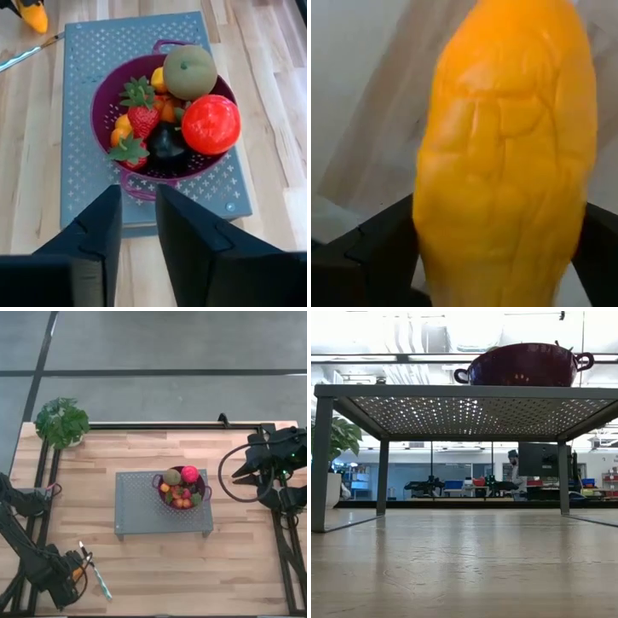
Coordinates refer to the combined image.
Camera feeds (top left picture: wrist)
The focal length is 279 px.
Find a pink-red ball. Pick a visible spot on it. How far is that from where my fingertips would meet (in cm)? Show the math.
Where the fingertips would meet: pixel (144, 198), depth ≈ 10.9 cm
Pink-red ball: pixel (210, 123), depth ≈ 24.4 cm
Ahead = object depth - fingertip depth = 24.4 - 10.9 = 13.5 cm
Right of the fingertips ≈ 7.0 cm
Down from the fingertips ≈ -4.3 cm
Straight-line distance = √(ahead² + right² + down²) = √(13.5² + 7.0² + (-4.3)²) = 15.8 cm
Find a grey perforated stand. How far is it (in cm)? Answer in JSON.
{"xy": [94, 51], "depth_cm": 41.3}
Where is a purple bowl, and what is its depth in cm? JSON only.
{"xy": [101, 119], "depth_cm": 31.1}
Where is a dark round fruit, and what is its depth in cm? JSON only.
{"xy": [166, 140], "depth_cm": 27.8}
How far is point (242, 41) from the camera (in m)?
0.580
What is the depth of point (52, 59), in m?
0.587
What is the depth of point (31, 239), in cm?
43.7
